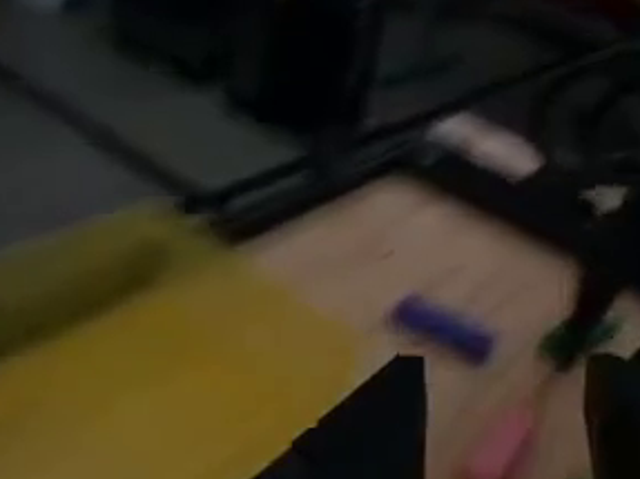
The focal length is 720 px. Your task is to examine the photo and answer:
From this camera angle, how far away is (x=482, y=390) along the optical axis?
479mm

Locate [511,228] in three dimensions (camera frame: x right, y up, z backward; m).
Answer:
(0.180, 0.011, -0.661)

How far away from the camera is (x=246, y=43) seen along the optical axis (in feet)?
8.716

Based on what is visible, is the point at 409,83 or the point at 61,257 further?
the point at 409,83

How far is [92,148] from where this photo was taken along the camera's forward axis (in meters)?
2.379

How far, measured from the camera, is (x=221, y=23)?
277.2 cm

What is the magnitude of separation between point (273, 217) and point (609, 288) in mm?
302

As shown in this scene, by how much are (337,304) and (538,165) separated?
0.340 m

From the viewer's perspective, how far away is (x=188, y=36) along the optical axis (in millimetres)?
2877

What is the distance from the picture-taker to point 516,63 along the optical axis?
3.478 m

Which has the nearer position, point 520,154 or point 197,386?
point 197,386

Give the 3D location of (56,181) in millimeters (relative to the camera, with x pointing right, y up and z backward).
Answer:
(-731, 162, -2193)

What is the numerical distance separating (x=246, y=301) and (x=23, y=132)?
215.3 cm

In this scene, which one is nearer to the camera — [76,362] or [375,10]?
[76,362]

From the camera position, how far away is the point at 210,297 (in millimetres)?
475

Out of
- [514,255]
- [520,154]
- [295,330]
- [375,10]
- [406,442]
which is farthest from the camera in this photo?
[375,10]

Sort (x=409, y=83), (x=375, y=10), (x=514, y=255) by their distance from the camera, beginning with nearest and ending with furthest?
(x=514, y=255)
(x=375, y=10)
(x=409, y=83)

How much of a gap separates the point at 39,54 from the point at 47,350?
2659 millimetres

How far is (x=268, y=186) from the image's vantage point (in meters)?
2.326

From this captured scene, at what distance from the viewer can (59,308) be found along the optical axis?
0.465 m

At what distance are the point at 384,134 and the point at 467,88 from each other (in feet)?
2.247

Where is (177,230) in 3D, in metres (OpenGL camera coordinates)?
(-0.088, 0.005, -0.481)

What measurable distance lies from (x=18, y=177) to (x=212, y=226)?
70.45 inches
